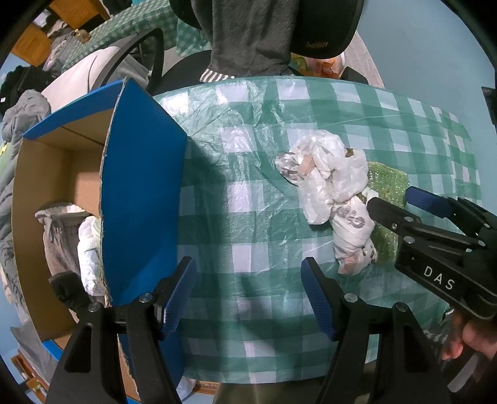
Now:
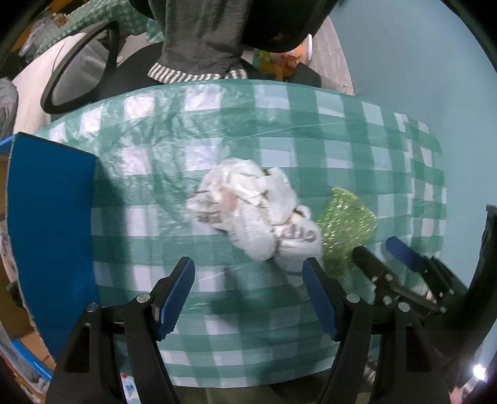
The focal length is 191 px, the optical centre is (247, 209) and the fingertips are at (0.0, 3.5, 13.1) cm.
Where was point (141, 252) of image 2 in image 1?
[244, 229]
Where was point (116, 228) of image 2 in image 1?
[213, 205]
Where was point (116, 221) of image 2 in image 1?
[213, 198]
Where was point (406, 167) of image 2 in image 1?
[446, 151]
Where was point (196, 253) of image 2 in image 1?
[302, 226]
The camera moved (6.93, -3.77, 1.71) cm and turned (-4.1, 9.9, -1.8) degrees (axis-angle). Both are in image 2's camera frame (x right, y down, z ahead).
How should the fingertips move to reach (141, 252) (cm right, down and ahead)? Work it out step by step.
Same point in image 1: (244, 229)
Lens distortion: too large to triangulate
Depth ≈ 16.6 cm
Right of the camera ≈ -10.5 cm
Down from the camera ≈ 4.3 cm
Offset = (right, down, depth) − fingertips = (-10.5, 4.3, 16.6) − (0.0, 3.5, 13.1) = (-10.5, 0.8, 3.5) cm
Between the fingers? no
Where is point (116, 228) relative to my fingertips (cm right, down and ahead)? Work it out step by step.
Same point in image 1: (213, 205)
Lens distortion: too large to triangulate
Depth ≈ 16.1 cm
Right of the camera ≈ -13.4 cm
Down from the camera ≈ 1.9 cm
Offset = (right, down, depth) − fingertips = (-13.4, 1.9, 16.1) − (0.0, 3.5, 13.1) = (-13.4, -1.6, 3.0) cm
Between the fingers? no
